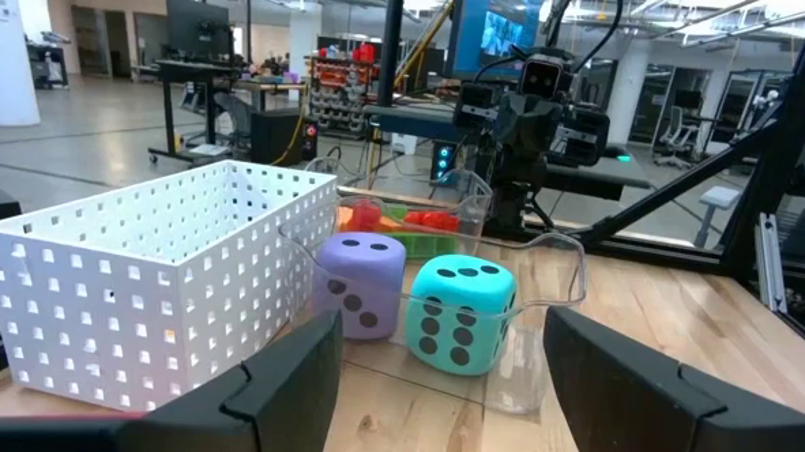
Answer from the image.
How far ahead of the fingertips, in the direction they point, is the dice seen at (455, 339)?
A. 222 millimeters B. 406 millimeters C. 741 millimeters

A. 222 millimeters

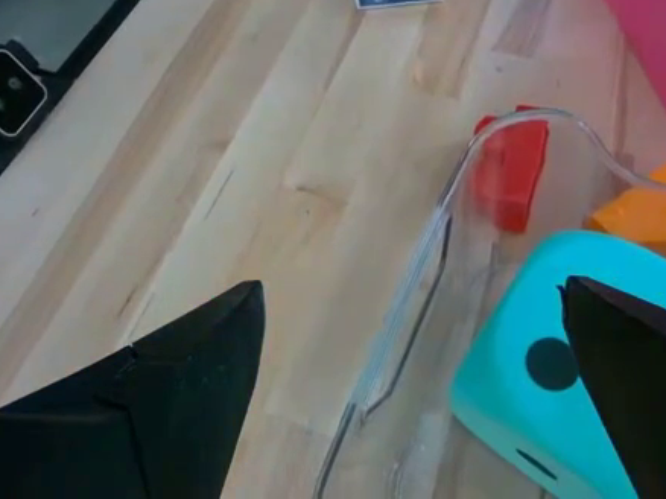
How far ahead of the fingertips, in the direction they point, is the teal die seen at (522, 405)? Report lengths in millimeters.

30 millimeters

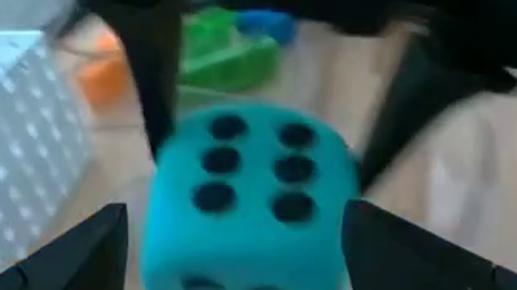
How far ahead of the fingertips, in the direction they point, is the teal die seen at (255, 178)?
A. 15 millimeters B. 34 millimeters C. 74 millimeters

C. 74 millimeters

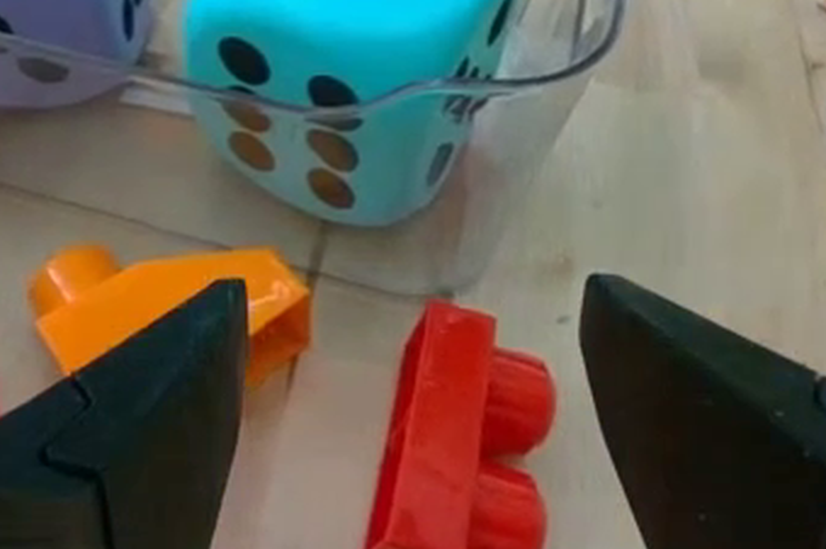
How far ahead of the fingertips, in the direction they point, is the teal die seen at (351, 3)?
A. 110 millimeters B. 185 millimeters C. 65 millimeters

A. 110 millimeters

